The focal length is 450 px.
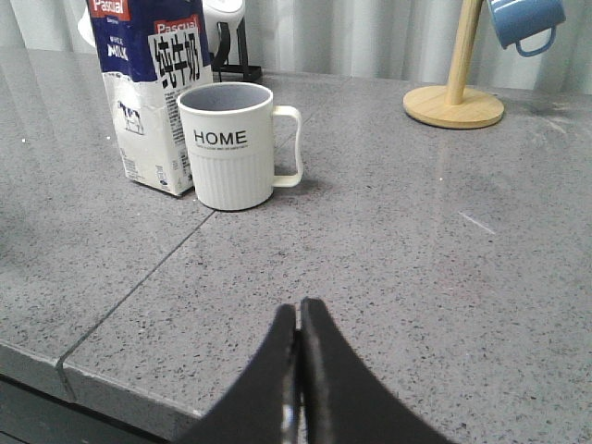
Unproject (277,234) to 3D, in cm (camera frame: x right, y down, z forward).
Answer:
(-1.3, 2.0, 39.0)

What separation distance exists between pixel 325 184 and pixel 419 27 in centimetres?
41.3

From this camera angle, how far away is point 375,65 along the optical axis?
76.9 centimetres

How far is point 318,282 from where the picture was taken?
336 mm

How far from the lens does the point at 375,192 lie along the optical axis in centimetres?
44.5

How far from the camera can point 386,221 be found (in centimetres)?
40.2

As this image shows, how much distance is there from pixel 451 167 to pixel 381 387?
0.442 meters

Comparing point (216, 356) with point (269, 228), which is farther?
point (269, 228)

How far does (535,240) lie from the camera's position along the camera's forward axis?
37.3 centimetres

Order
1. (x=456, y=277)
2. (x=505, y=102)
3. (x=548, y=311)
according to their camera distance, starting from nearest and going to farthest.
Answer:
1. (x=548, y=311)
2. (x=456, y=277)
3. (x=505, y=102)

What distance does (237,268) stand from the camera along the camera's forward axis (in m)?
0.352

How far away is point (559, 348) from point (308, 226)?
0.203 metres

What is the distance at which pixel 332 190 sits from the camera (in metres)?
0.453

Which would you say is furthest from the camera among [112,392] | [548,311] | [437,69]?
[437,69]

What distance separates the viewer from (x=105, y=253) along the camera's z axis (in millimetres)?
373

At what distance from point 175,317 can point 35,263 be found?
14.1 cm

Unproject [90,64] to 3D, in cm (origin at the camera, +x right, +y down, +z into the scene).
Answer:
(-39.6, -28.6, 89.5)

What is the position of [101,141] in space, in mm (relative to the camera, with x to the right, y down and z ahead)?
(-241, -87, 575)

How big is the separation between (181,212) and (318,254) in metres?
0.143

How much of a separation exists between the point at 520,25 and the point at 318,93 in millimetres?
295

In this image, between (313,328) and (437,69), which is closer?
(313,328)

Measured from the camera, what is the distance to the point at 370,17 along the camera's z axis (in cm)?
73.1

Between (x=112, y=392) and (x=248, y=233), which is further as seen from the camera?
(x=248, y=233)
